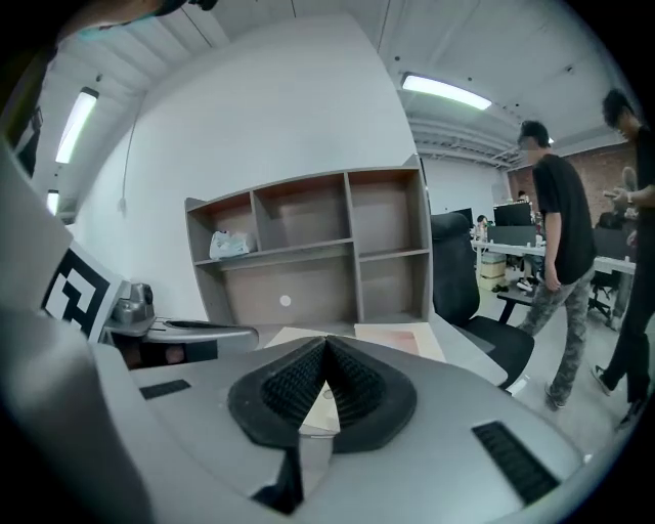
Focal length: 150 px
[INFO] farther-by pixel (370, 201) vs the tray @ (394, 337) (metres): 0.123
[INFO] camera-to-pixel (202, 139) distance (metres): 0.537
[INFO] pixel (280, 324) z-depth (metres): 0.650
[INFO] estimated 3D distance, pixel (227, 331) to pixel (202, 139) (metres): 0.970
